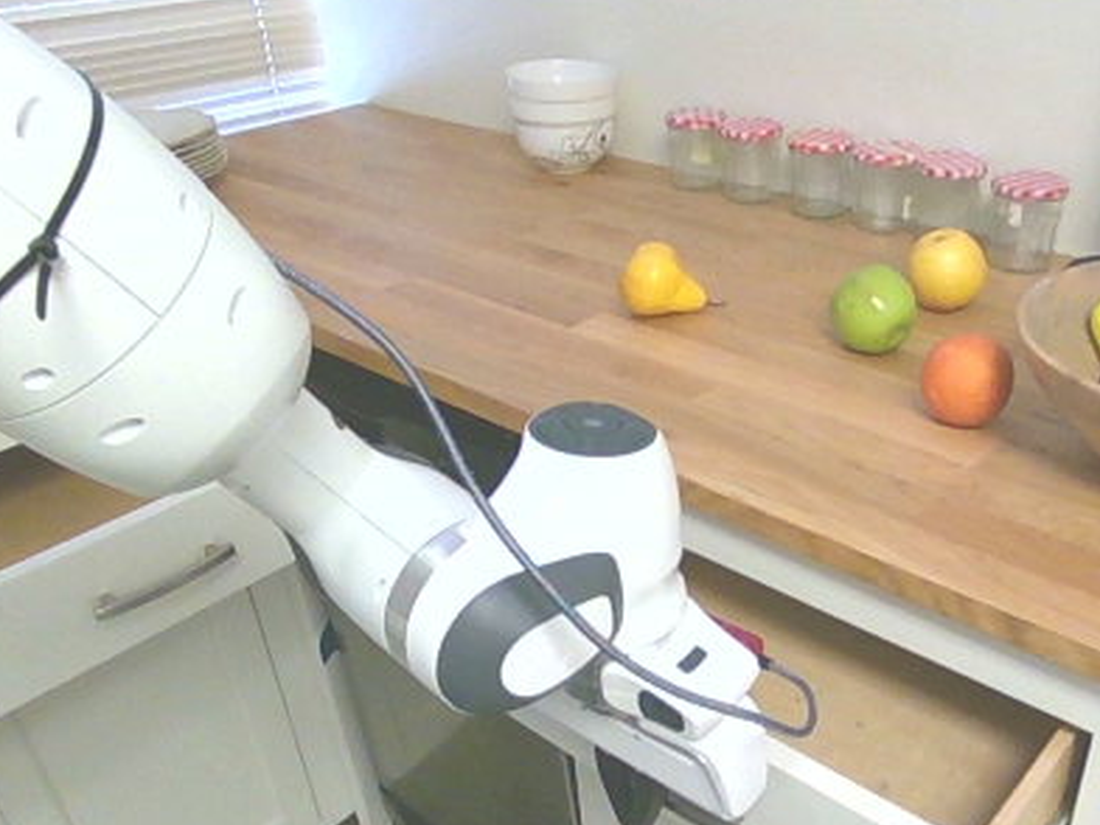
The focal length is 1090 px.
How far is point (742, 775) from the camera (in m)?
0.647
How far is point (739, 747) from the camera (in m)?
0.640
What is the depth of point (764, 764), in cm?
66.7
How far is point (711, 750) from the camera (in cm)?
62.7
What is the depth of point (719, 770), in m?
0.634
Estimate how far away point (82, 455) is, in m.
0.356
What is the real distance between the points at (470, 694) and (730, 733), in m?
0.172
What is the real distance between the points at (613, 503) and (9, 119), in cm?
31.8
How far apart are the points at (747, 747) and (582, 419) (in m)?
0.222
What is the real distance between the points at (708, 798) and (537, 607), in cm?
21.1
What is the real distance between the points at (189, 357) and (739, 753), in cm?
39.9
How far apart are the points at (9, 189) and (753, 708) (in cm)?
46.4
